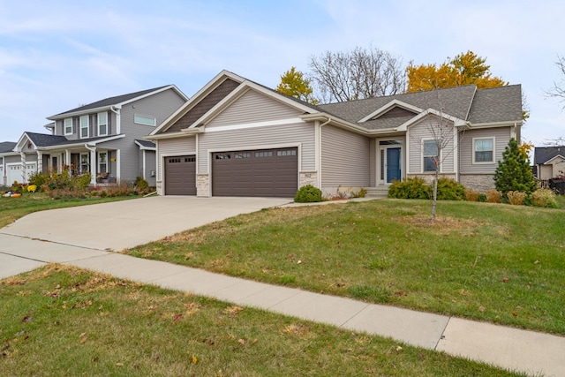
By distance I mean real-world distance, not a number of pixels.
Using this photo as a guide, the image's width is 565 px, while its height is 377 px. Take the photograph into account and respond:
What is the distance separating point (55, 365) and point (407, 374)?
2879 millimetres

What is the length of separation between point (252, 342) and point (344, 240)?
425cm

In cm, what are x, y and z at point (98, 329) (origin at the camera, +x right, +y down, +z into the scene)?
(-189, 145, 365)

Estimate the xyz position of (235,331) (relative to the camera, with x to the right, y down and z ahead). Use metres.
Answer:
(-0.47, 1.44, 3.58)

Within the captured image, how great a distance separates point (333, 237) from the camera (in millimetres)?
7590

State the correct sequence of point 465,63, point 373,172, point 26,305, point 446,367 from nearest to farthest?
point 446,367
point 26,305
point 373,172
point 465,63

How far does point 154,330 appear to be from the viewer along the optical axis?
11.8ft

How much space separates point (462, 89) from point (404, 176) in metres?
6.54

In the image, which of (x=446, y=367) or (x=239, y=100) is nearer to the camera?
(x=446, y=367)

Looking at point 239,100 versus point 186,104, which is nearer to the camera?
point 239,100

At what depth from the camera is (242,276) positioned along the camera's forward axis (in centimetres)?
564

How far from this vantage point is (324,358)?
3031 millimetres

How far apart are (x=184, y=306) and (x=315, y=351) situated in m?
1.84

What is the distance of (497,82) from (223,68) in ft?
75.7

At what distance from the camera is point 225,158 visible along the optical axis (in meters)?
17.0

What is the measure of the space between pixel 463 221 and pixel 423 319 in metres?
5.59

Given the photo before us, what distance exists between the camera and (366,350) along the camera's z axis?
3.16 meters

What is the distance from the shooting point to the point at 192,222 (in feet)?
34.0

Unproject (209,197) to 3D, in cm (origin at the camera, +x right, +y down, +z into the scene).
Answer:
(-350, 42, 1711)

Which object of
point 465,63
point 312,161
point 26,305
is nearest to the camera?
point 26,305

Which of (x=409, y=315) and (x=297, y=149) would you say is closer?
(x=409, y=315)

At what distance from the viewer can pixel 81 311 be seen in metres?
4.16

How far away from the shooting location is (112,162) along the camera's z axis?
24938 millimetres
